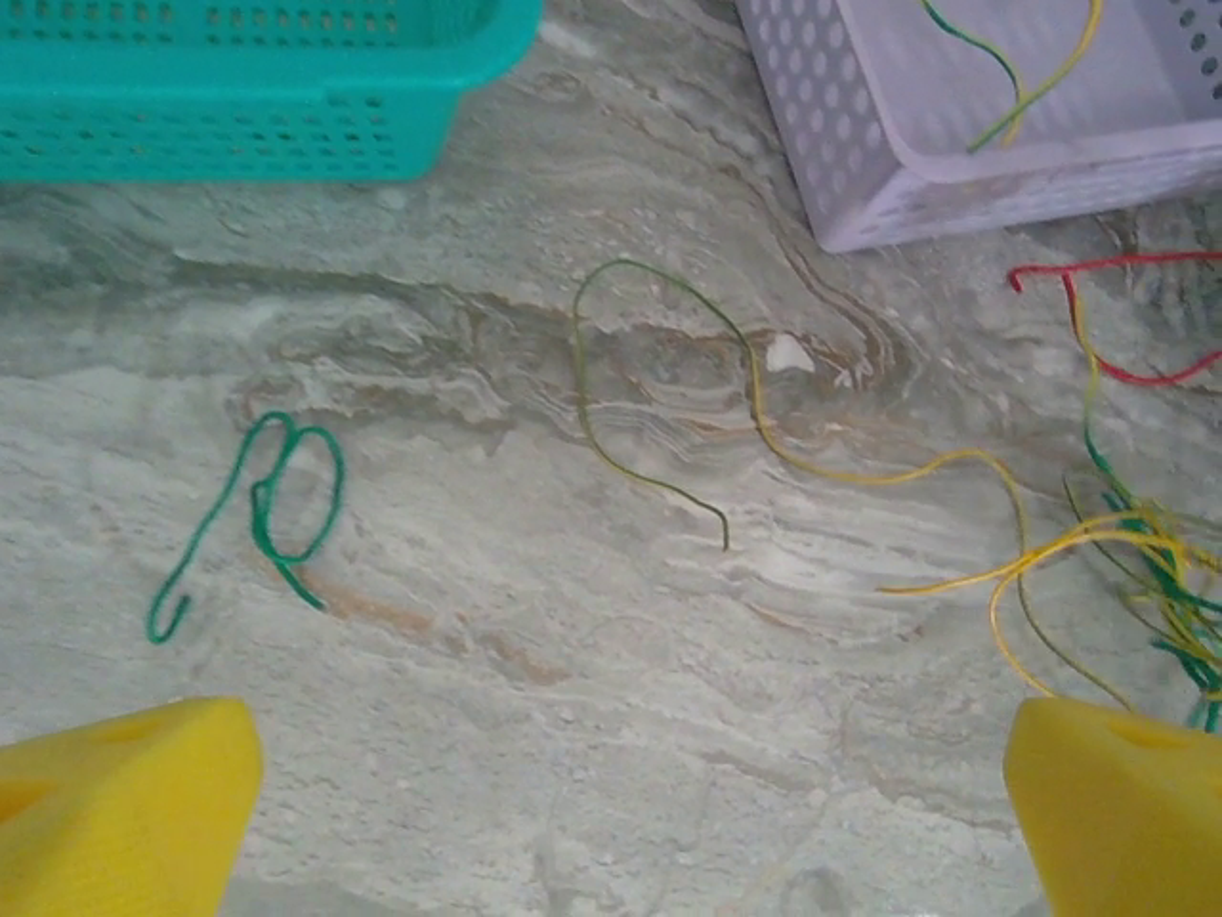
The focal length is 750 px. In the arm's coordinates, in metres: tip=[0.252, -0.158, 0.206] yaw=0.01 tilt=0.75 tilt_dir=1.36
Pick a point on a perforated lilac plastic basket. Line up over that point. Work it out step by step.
Perforated lilac plastic basket: at (881, 100)
Going straight down, the gripper lands at: (524, 696)
Error right in the image ≈ 0.111 m
Error up in the image ≈ 0.205 m
Image right, in the arm's axes = (cos(yaw), sin(yaw)) = (cos(0.01), sin(0.01)) = (1.000, 0.010)
Image up, in the arm's axes = (-sin(yaw), cos(yaw)) = (-0.010, 1.000)
Move = error right · image right + error up · image up = 0.111 · (1.000, 0.010) + 0.205 · (-0.010, 1.000) = (0.109, 0.206) m
Target = tip + move = (0.252, -0.158) + (0.109, 0.206) = (0.361, 0.048) m
Length of the move = √(0.109² + 0.206²) = 0.233 m
Lined up already (within 0.02 m)? 0.233 ≥ 0.02, so no
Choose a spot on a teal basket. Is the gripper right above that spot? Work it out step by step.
Teal basket: at (125, 90)
Going straight down, the gripper lands at: (524, 696)
Error right in the image ≈ -0.116 m
Error up in the image ≈ 0.152 m
Image right, in the arm's axes = (cos(yaw), sin(yaw)) = (cos(0.01), sin(0.01)) = (1.000, 0.010)
Image up, in the arm's axes = (-sin(yaw), cos(yaw)) = (-0.010, 1.000)
Move = error right · image right + error up · image up = -0.116 · (1.000, 0.010) + 0.152 · (-0.010, 1.000) = (-0.118, 0.151) m
Target = tip + move = (0.252, -0.158) + (-0.118, 0.151) = (0.134, -0.007) m
Length of the move = √((-0.118)² + 0.151²) = 0.192 m
Lined up (within 0.02 m)? 0.192 ≥ 0.02, so no
